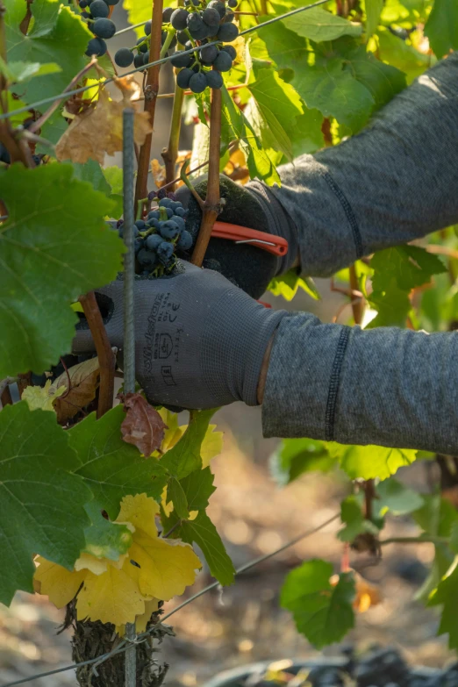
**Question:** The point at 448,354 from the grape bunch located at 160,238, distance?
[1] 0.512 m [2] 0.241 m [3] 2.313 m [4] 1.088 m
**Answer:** 2

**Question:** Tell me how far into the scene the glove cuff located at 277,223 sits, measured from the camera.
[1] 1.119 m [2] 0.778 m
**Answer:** 1

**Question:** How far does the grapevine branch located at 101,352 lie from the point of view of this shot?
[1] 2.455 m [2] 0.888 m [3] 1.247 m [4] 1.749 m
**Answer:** 2

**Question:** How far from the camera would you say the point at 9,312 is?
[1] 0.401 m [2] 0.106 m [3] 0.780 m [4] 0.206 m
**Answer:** 3

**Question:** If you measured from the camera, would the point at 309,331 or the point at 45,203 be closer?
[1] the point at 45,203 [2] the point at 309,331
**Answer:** 1

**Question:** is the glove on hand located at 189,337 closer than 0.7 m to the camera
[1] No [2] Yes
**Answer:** 1

